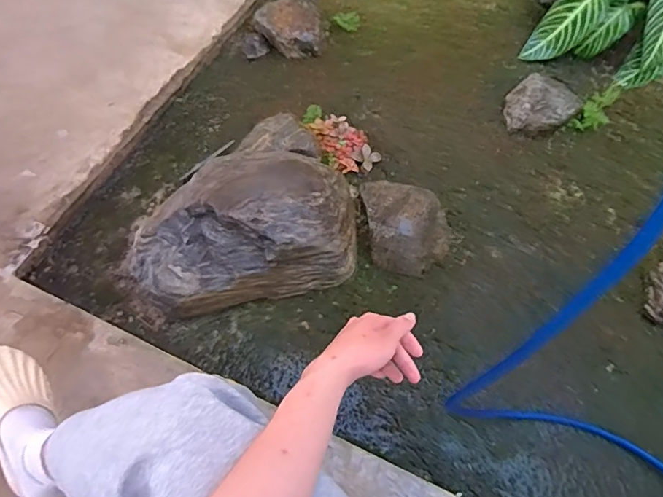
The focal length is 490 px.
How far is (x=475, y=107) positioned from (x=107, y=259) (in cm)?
110.7

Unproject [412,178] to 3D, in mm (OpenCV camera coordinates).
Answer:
(224, -192, 1353)

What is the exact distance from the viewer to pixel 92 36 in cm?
150.9

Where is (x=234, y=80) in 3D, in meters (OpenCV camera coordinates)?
(-0.299, -0.515, 1.496)

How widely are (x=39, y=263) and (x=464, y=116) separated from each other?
1.205m

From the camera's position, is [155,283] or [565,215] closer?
[155,283]

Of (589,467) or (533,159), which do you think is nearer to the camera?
(589,467)

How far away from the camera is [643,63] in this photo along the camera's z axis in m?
1.406

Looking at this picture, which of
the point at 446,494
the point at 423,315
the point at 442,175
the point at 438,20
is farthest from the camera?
the point at 438,20

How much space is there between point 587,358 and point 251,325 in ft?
2.628

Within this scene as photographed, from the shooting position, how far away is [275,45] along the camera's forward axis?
150.4cm

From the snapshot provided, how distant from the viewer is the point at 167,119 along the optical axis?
140.6 cm

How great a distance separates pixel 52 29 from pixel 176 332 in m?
1.092

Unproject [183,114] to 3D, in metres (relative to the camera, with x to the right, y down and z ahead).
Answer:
(-0.434, -0.392, 1.421)

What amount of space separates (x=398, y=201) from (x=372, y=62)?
550 millimetres

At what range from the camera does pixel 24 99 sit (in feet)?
4.403

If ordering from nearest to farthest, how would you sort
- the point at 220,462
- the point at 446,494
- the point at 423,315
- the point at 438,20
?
the point at 220,462 → the point at 446,494 → the point at 423,315 → the point at 438,20

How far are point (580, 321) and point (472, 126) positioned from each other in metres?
0.623

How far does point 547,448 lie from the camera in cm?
105.5

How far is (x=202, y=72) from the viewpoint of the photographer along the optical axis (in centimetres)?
148.7

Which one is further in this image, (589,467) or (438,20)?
(438,20)

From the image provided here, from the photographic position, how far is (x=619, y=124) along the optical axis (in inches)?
54.67

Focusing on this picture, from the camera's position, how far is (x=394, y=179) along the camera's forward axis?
1.342 metres
